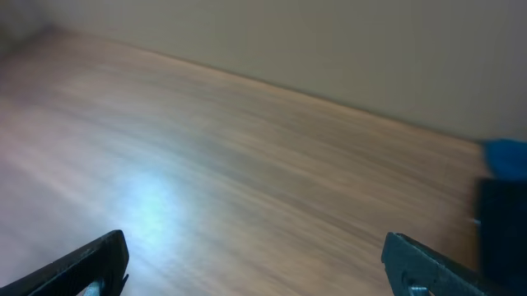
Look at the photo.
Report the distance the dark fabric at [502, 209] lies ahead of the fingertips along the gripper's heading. 20.9 cm from the fingertips.
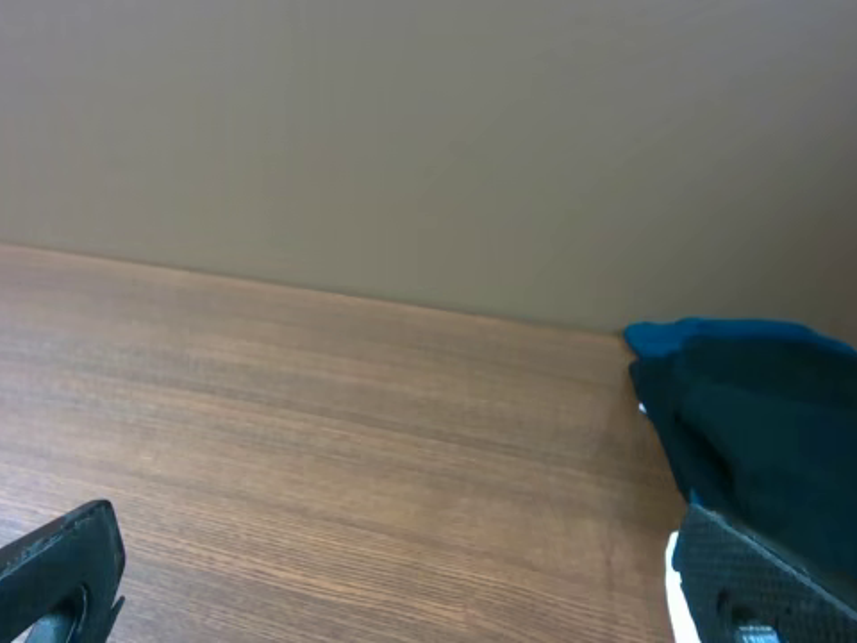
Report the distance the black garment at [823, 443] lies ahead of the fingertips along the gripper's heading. 18.4 cm from the fingertips.
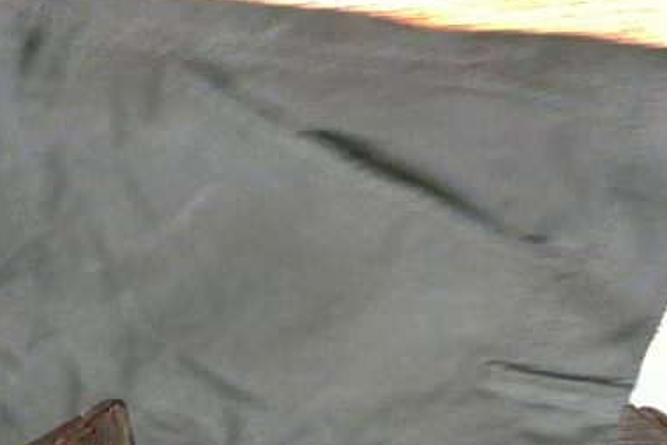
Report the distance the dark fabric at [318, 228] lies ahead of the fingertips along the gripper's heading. 13.4 cm from the fingertips.
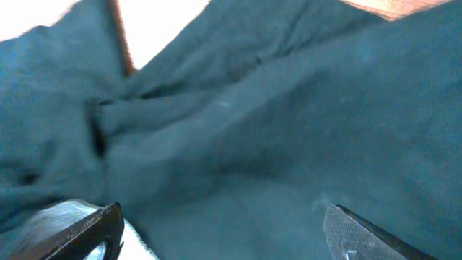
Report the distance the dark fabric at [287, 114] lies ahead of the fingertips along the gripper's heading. 9.7 cm from the fingertips.
